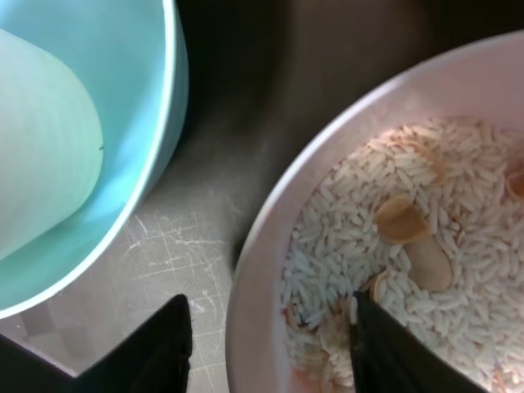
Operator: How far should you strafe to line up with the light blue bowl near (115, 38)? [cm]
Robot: Left 4.6 cm.
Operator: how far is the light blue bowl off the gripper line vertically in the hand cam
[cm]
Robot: Up 7.0 cm.
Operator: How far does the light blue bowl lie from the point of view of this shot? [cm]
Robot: 10.8 cm.
